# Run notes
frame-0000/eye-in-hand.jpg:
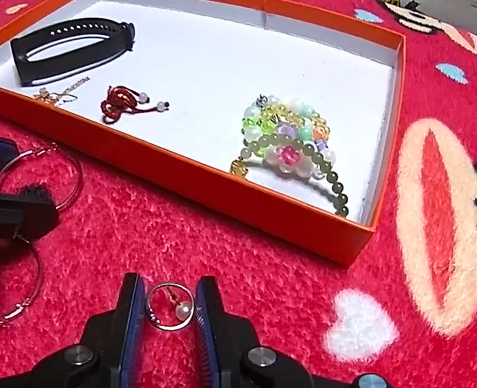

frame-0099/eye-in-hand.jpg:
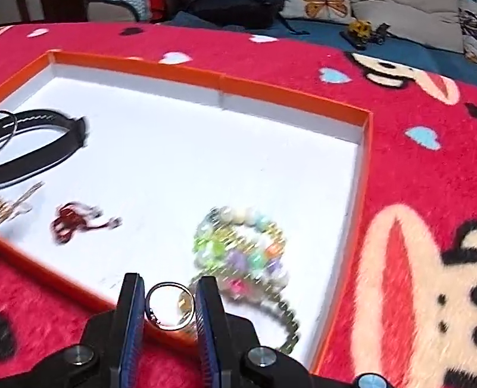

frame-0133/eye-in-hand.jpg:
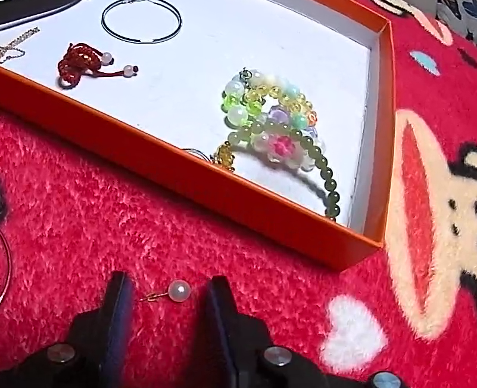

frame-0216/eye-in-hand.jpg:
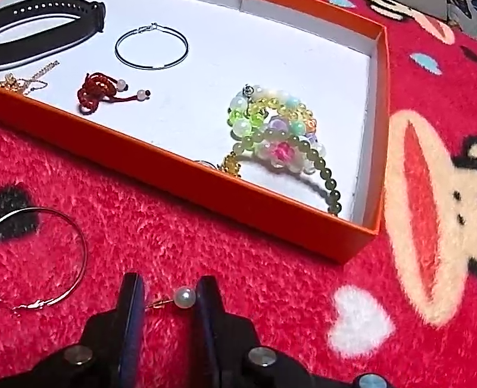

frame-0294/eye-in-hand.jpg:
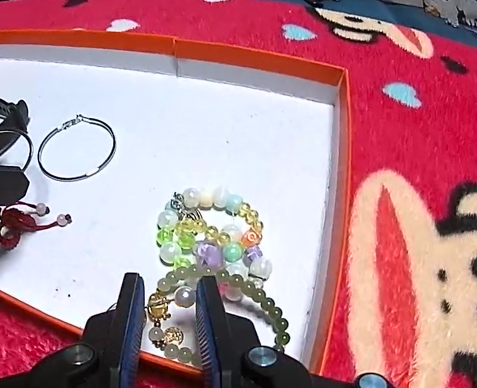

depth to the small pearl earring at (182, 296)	5.6 in
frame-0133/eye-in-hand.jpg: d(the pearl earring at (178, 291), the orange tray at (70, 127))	3.0 in
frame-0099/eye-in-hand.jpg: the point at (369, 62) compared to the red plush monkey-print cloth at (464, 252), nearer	The red plush monkey-print cloth at (464, 252)
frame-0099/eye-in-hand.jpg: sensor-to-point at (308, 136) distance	10.6 in
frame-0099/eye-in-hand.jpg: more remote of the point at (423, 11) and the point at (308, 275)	The point at (423, 11)
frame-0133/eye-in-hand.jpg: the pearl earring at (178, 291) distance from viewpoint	5.0 in
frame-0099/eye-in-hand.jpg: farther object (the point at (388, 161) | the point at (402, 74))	The point at (402, 74)
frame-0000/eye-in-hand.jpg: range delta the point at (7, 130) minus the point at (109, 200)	1.1 in
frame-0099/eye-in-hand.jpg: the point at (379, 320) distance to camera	6.9 in
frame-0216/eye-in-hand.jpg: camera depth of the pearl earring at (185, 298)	5.2 in
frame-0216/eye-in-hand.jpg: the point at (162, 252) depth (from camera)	5.9 in
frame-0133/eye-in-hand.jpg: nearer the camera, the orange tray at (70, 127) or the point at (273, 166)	The orange tray at (70, 127)
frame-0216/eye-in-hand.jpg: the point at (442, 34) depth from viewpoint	13.4 in
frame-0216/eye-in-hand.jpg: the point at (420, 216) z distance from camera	7.3 in
